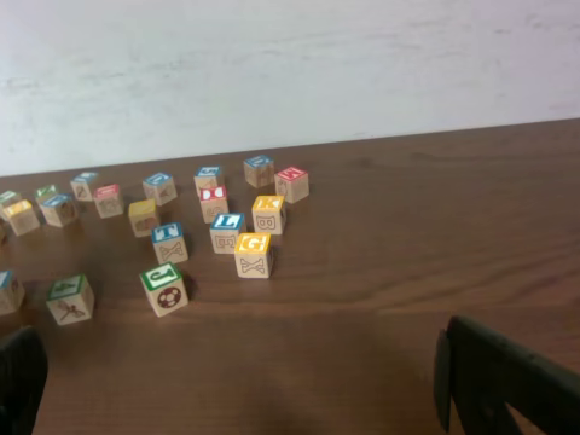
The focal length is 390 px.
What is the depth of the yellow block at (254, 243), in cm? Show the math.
True size: about 3.1 cm
Edge pixels: (236, 243), (270, 243)
Size in pixels = 270 - 236 = 34 px
Depth = focal length * true size / size in pixels = 390 * 3.1 / 34 = 35.6 cm
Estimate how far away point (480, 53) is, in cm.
52.2
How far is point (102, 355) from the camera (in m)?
0.309
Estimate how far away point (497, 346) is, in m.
0.078
